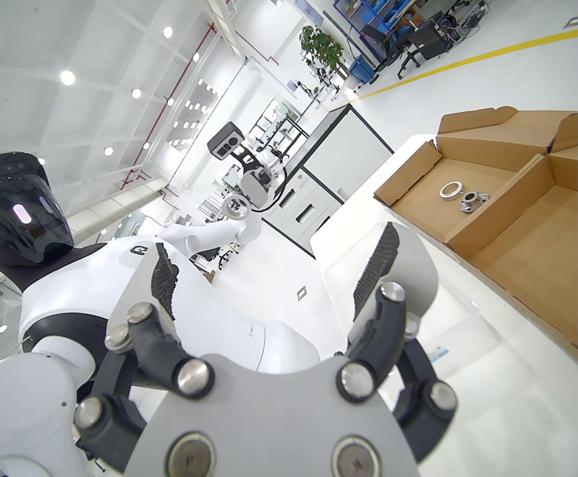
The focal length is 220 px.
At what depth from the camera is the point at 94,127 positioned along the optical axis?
4128 millimetres

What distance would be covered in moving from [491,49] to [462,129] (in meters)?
2.437

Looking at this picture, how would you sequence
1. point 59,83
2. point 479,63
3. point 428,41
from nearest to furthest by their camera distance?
point 479,63 → point 428,41 → point 59,83

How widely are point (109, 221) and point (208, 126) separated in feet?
11.348

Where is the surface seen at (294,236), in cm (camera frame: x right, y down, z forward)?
(8.1, 3.1, 124.1)

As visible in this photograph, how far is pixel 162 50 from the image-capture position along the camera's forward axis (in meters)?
4.286

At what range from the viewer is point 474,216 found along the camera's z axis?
14.00 inches

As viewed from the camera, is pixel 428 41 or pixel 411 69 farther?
pixel 411 69

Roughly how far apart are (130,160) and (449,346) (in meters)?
7.181

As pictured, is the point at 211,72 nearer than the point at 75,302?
No

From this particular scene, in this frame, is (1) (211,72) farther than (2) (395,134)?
Yes

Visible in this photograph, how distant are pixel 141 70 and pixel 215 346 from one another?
18.833 feet

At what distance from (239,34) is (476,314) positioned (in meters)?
7.098

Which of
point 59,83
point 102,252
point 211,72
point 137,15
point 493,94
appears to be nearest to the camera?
point 102,252

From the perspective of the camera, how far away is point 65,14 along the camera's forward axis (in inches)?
95.64

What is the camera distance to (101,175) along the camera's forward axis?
5.048 metres

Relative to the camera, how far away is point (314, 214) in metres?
1.194

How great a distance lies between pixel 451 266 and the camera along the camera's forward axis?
15.96 inches

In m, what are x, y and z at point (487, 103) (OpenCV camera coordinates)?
(1.618, -0.989, 1.517)

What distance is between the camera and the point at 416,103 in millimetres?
2478

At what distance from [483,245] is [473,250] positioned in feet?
0.068

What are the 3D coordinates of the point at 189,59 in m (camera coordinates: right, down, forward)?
(-2.208, -4.254, 5.192)

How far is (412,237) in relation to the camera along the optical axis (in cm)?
8.6
